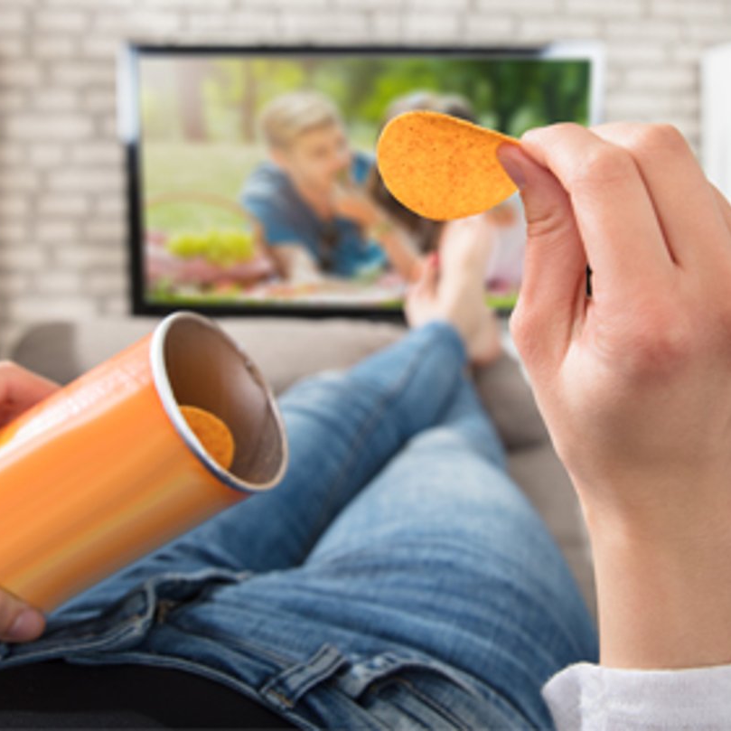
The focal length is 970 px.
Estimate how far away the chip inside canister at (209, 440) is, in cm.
57.2
